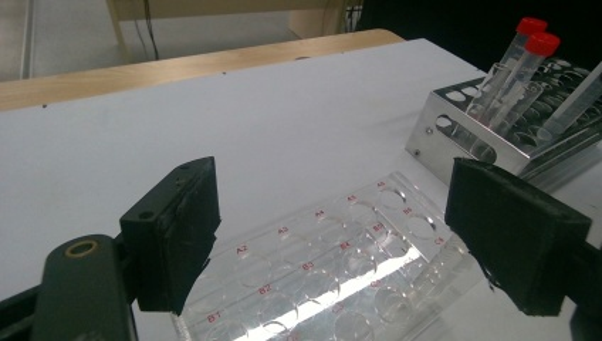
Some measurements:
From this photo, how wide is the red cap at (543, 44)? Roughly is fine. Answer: About 2 centimeters
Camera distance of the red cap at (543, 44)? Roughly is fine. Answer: About 25 centimeters
